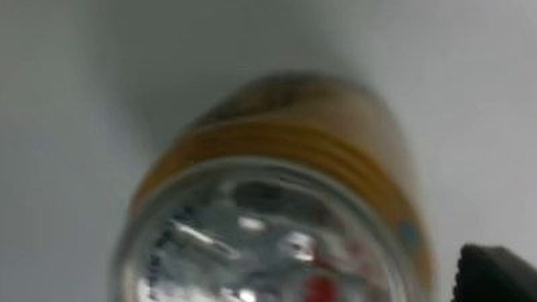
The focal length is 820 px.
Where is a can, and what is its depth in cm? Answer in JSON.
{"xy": [272, 271], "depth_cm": 15.4}
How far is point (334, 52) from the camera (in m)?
0.224
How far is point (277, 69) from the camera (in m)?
0.227
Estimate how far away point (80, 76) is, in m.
0.239
